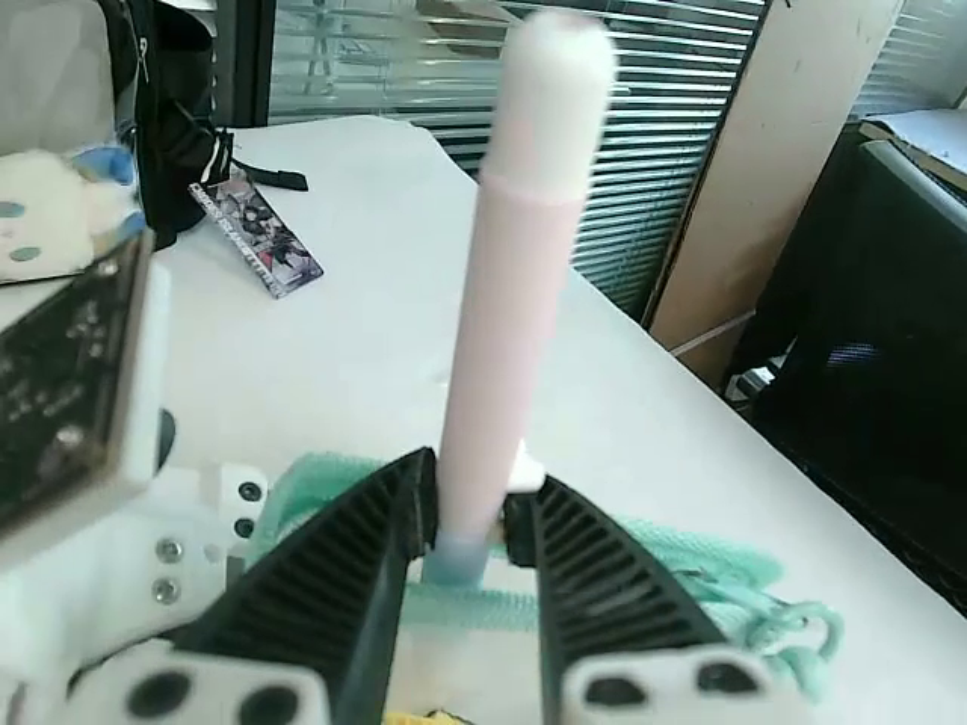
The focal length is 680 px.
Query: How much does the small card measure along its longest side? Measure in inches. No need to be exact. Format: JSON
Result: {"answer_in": 4}
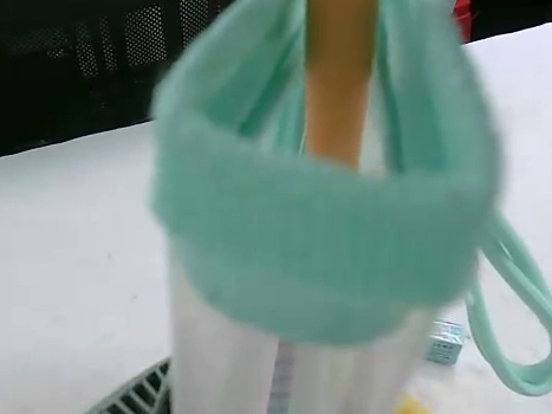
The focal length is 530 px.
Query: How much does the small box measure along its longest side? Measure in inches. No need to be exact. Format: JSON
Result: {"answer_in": 1}
